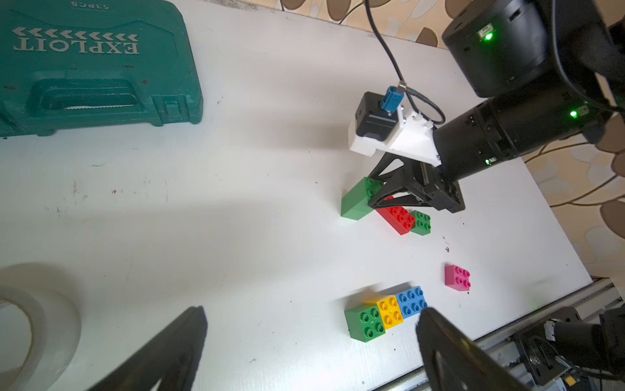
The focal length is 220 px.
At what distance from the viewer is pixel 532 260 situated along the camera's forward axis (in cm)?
45.8

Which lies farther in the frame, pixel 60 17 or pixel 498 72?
pixel 60 17

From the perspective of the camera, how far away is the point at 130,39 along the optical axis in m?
0.293

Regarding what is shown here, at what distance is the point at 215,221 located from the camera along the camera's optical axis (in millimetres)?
292

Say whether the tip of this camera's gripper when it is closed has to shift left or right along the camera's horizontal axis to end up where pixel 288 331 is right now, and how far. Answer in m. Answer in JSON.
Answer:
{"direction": "left", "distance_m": 0.029}

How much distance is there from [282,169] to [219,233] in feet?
0.430

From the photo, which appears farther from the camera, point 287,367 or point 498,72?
point 287,367

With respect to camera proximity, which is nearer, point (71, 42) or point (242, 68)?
point (71, 42)

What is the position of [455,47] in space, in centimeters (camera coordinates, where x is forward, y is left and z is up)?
(18.7, -12.4, 11.9)

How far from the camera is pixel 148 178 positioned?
0.941 ft

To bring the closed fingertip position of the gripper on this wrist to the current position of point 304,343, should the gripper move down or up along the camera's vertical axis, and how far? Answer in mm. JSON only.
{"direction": "down", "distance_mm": 122}

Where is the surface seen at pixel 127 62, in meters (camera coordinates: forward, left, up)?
(0.280, 0.238, 0.160)

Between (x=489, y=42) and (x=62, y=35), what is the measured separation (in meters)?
0.461

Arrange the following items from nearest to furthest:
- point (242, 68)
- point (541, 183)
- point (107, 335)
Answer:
point (107, 335)
point (242, 68)
point (541, 183)

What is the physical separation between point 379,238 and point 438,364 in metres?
0.288

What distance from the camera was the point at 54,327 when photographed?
20.0cm

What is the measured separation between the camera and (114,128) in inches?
11.67

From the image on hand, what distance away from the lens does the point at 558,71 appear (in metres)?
0.165

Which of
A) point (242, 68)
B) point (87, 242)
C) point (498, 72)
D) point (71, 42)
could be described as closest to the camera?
point (498, 72)

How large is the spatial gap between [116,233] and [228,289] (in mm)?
143

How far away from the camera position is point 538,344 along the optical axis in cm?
36.6

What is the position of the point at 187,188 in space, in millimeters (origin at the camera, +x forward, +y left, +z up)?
(297, 170, 8)

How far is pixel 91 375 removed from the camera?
207 millimetres

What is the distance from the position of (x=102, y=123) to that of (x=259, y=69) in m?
0.263

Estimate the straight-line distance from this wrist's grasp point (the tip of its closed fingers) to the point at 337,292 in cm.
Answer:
22.9

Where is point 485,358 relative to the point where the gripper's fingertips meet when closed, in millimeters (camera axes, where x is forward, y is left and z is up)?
(-29, -53, 4)

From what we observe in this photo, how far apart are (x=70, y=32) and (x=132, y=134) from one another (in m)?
0.126
